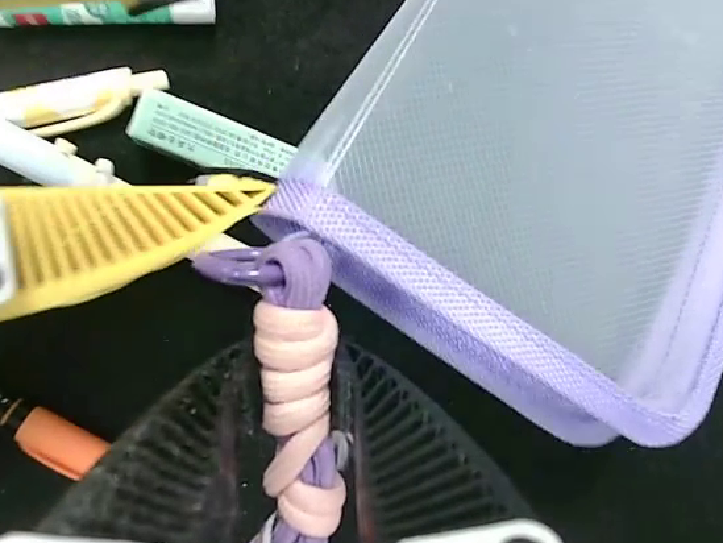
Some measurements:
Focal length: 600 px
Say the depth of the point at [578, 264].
0.212 m.

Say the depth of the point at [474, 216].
0.206 m.

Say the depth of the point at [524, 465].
0.213 m.

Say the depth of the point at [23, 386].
0.186 m.

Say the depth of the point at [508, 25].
0.208 m.

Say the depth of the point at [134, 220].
0.118 m.

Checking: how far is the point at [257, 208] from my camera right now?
0.141 m.

